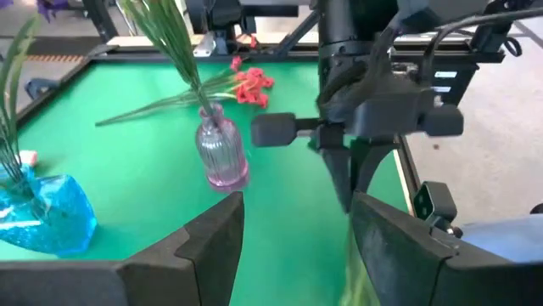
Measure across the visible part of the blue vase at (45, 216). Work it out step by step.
True span ≈ 9.3 cm
Edge pixels: (37, 251), (56, 176)
Span in pixels = √((56 − 37)² + (251 − 176)²) = 77 px
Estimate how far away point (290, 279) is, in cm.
31.0
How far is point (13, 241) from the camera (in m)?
0.30
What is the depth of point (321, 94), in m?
0.23
